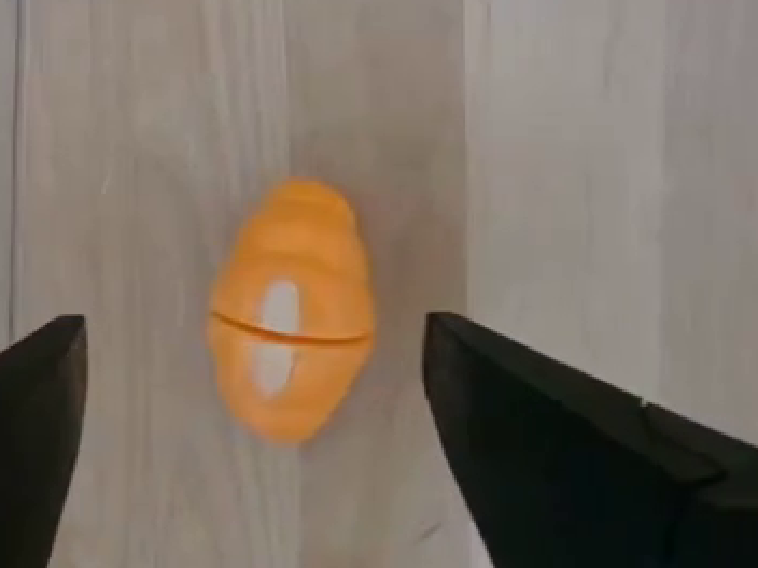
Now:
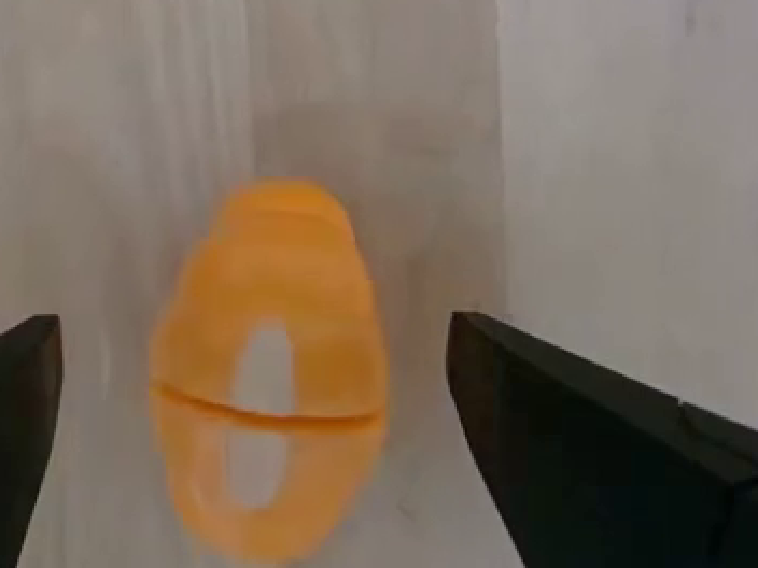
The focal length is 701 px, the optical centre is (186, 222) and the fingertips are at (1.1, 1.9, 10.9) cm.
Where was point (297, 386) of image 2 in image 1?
[302, 316]
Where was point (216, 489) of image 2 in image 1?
[249, 383]
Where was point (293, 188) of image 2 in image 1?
[313, 186]
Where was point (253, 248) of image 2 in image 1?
[282, 225]
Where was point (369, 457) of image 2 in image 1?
[356, 367]
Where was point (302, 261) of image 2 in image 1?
[313, 236]
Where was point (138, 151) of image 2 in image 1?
[209, 159]
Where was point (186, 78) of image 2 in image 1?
[243, 109]
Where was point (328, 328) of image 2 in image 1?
[329, 279]
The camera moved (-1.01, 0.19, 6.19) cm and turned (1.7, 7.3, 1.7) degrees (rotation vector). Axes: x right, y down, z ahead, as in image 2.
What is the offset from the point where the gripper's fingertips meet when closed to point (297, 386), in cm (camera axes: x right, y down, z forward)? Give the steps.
In image 1: (302, 316)
Lens distortion: small
With the camera's turn undone = (302, 316) rotated by (-1.7, -7.3, -1.7) degrees = (215, 334)
Shift in x = 215 − 297 = -82 px
Pixels from centre = 215 − 186 = 29 px
Depth = (focal length × move right − pixels from centre × move ahead) / shift = (701 × (-1.01) − 29 × 6.19) / (-82) = (-708.01 − 179.51) / (-82) = -887.52 / (-82) = 10.8 cm
Right of the camera = (x − centre x) × depth / focal length = (297 − 186) × 10.8 / 701 = 1.7 cm
Down from the camera = (y − centre y) × depth / focal length = (386 − 222) × 10.8 / 701 = 2.5 cm
Offset = (right, down, depth) − fingertips = (1.7, 2.5, 10.8) − (1.1, 1.9, 10.9) = (0.6, 0.6, -0.1) cm
Would closing now pinch that exact spot? yes
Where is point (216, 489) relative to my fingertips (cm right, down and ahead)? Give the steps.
In image 1: (249, 383)
Lens distortion: small
With the camera's turn undone = (249, 383) rotated by (-1.7, -7.3, -1.7) degrees = (165, 404)
Shift in y = 404 − 489 = -85 px
Pixels from centre = 404 − 222 = 182 px
Depth = (focal length × move down − pixels from centre × move ahead) / shift = (701 × 0.19 − 182 × 6.19) / (-85) = (133.19 − 1126.58) / (-85) = -993.39 / (-85) = 11.7 cm
Right of the camera = (x − centre x) × depth / focal length = (216 − 186) × 11.7 / 701 = 0.5 cm
Down from the camera = (y − centre y) × depth / focal length = (489 − 222) × 11.7 / 701 = 4.5 cm
Offset = (right, down, depth) − fingertips = (0.5, 4.5, 11.7) − (1.1, 1.9, 10.9) = (-0.6, 2.6, 0.8) cm
Would closing now pinch that exact spot? no
